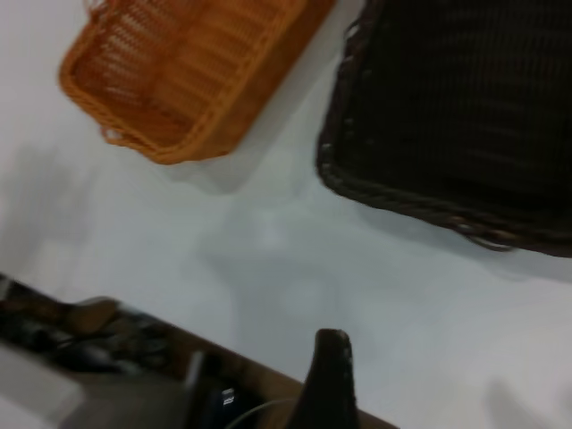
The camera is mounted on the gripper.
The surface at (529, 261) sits 46.7 centimetres from the camera.
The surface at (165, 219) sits 63.7 centimetres from the camera.
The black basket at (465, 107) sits 51.2 centimetres from the camera.
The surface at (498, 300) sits 46.9 centimetres from the camera.
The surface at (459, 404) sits 45.9 centimetres from the camera.
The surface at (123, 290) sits 63.6 centimetres from the camera.
